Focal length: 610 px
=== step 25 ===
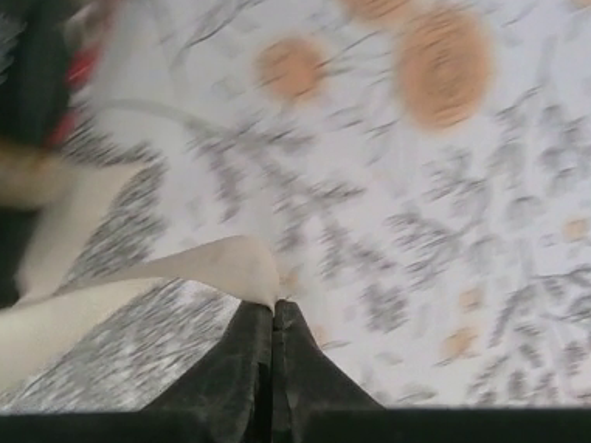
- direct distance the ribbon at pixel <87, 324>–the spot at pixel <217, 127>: 0.07 meters.
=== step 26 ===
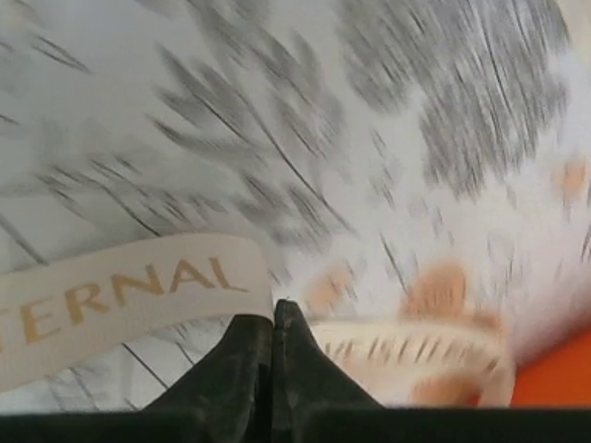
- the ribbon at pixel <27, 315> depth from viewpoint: 0.12 meters.
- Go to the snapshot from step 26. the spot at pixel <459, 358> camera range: 0.23 meters.
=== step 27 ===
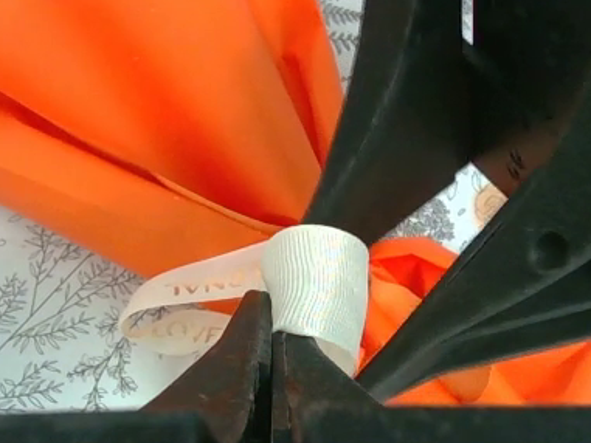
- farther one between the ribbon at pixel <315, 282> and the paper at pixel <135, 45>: The paper.
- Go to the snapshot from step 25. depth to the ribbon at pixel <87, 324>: 0.18 meters.
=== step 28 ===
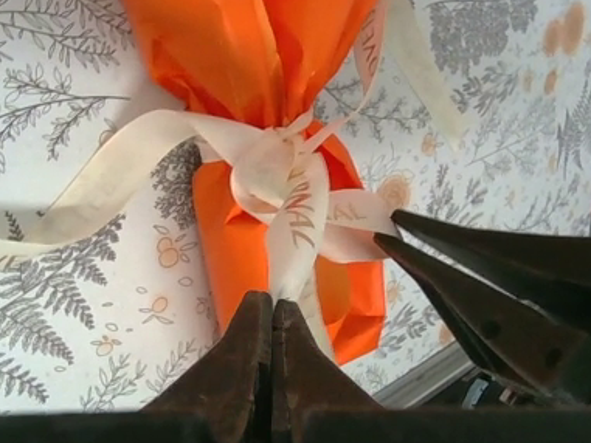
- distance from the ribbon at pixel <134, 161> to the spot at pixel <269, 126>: 0.06 meters.
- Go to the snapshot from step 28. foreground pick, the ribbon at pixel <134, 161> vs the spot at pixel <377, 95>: The ribbon at pixel <134, 161>.
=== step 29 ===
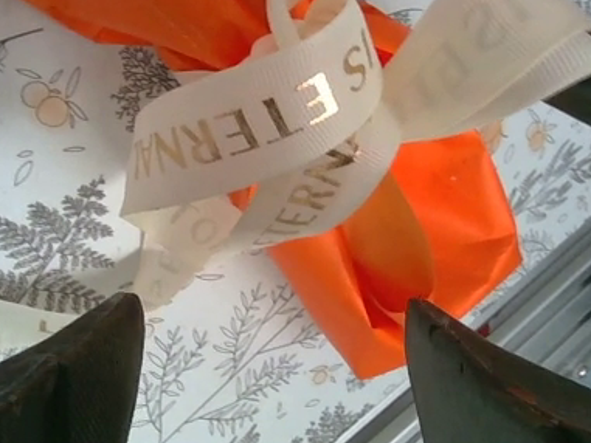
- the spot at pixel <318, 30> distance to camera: 0.12 meters.
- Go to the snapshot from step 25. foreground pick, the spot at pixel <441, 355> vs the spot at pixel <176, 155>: The spot at pixel <176, 155>.
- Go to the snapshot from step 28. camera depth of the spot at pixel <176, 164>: 0.29 meters.
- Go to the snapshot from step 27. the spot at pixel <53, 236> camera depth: 0.32 meters.
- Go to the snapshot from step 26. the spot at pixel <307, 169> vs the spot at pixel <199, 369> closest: The spot at pixel <199, 369>.
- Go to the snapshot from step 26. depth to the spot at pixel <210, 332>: 0.15 meters.
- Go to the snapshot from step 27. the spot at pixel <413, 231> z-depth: 0.35 meters.
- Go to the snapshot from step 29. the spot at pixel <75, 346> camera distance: 0.11 meters.
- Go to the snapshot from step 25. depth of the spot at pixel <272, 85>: 0.18 meters.
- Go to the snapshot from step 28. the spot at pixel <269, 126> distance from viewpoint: 0.26 meters.
